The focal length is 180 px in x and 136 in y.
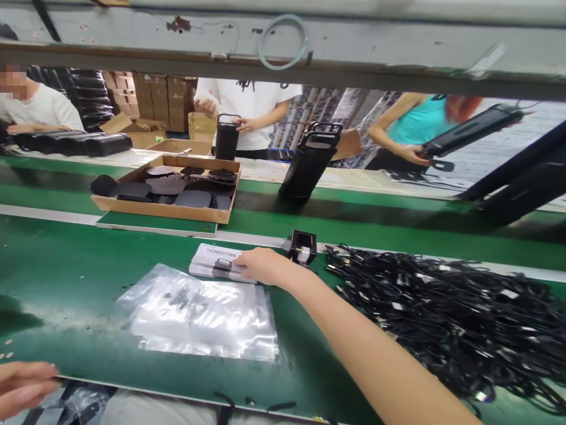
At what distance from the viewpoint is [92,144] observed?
2.001ft

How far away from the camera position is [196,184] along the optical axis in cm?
47.7

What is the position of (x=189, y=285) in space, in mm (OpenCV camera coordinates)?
(-164, 173, 296)

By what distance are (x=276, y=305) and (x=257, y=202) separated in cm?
48.2

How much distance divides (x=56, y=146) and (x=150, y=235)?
885 mm

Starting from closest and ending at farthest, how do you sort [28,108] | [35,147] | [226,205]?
1. [226,205]
2. [35,147]
3. [28,108]

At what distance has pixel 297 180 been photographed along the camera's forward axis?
2.110 feet

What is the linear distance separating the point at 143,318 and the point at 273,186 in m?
0.698

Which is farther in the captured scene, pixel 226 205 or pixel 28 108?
pixel 28 108

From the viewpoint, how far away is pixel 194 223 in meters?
0.401

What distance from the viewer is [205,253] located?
0.348 m

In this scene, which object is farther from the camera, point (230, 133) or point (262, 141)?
point (262, 141)

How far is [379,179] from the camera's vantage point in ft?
3.562

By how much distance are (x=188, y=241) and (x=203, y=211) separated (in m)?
0.100

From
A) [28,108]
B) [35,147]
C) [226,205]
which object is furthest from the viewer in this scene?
[28,108]

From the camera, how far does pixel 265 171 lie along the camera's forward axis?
0.873m

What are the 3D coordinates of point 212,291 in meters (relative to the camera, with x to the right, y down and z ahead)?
(-0.121, 0.185, 0.304)

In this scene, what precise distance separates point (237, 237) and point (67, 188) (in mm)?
1237

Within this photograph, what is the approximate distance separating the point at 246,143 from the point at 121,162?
2.022 feet

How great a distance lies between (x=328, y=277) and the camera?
0.420 m

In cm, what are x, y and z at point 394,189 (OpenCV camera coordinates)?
(45.5, -13.4, 99.2)

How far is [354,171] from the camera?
3.801 feet
